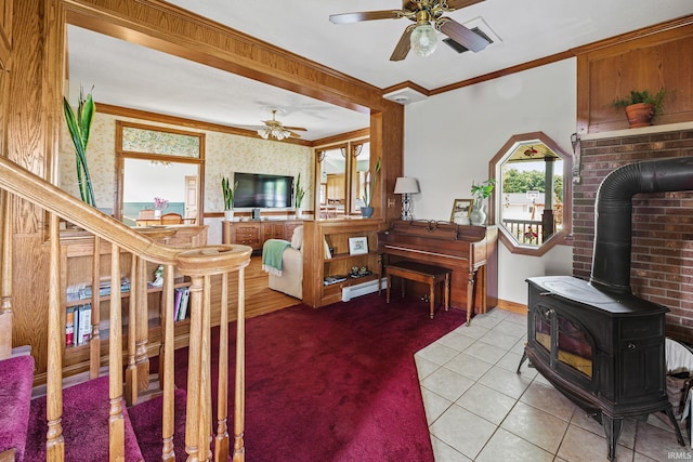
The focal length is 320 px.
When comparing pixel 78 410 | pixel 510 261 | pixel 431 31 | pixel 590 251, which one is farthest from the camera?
pixel 510 261

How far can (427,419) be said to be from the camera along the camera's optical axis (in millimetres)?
1817

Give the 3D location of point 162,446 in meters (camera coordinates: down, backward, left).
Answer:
(0.74, -1.08, 0.63)

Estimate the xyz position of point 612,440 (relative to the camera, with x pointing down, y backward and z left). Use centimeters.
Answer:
(103, -155, -130)

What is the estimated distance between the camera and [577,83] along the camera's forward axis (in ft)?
9.93

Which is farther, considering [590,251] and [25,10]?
[590,251]

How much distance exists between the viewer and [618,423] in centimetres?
158

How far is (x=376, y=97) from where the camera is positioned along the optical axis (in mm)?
4137

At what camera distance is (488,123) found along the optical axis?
12.0 feet

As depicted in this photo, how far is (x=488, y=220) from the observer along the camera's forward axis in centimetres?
370

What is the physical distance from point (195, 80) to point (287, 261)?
8.69 feet

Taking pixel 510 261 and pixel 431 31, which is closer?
pixel 431 31

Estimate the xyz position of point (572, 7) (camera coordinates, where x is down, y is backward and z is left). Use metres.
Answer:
(-1.72, -2.42, -1.73)

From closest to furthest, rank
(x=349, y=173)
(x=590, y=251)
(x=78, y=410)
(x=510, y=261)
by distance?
1. (x=78, y=410)
2. (x=590, y=251)
3. (x=510, y=261)
4. (x=349, y=173)

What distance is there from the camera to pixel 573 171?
9.43ft

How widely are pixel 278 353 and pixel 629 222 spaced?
2678mm

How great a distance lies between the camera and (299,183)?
7.89 m

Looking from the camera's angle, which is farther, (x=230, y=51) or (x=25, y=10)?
(x=230, y=51)

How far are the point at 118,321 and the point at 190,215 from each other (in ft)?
28.6

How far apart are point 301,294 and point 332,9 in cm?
293

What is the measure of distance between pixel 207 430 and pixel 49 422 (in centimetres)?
41

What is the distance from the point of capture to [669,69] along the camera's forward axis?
2619 mm

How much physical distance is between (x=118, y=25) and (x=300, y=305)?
9.81 feet
